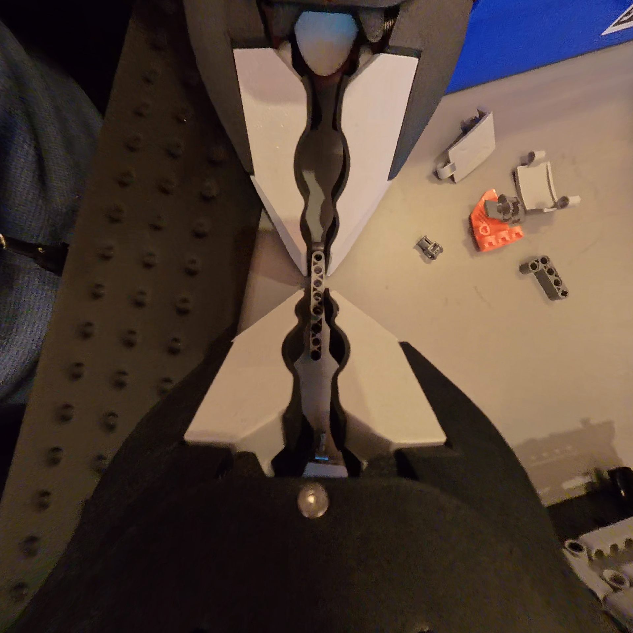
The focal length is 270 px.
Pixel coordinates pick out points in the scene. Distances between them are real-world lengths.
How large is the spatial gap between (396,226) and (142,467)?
176 millimetres

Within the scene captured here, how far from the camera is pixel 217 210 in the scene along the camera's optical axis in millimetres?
151

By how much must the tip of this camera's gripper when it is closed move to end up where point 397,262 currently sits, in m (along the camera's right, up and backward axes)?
(0.053, 0.020, -0.022)

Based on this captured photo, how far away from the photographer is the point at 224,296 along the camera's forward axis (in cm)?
15.0

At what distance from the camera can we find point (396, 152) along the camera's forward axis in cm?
11.2

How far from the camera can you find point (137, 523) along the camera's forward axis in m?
0.05

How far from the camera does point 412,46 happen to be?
9.0 cm

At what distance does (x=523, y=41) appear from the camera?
0.16 m

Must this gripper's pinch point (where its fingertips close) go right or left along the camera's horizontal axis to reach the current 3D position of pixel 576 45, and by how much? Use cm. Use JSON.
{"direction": "right", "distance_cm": 17.5}

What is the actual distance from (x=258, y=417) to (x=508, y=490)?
5.7 cm

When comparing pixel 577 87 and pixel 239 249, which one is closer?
pixel 239 249

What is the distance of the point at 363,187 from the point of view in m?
0.12

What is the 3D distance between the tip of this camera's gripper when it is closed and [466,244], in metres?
0.11

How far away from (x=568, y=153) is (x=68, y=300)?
0.33m

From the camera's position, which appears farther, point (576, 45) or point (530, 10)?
point (576, 45)

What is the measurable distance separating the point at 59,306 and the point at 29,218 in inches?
2.25

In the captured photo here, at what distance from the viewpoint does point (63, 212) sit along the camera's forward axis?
0.17 metres

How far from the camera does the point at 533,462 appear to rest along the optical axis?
0.547 feet

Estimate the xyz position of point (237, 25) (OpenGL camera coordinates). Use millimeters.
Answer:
(-26, 96, -87)

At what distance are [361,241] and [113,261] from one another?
14.5 centimetres

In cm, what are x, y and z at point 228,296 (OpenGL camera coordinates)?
(-5.0, 1.1, -15.1)

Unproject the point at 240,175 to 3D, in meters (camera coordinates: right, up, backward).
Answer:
(-0.044, 0.082, -0.155)

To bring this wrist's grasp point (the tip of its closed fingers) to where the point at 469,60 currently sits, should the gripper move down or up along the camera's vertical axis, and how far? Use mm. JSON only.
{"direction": "up", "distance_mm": 138}

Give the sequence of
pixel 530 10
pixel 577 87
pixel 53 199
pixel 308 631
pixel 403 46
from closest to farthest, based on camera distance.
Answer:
pixel 308 631 → pixel 403 46 → pixel 530 10 → pixel 53 199 → pixel 577 87

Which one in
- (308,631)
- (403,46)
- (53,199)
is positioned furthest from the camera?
(53,199)

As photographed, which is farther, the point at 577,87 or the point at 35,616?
the point at 577,87

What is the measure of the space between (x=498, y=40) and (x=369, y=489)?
235mm
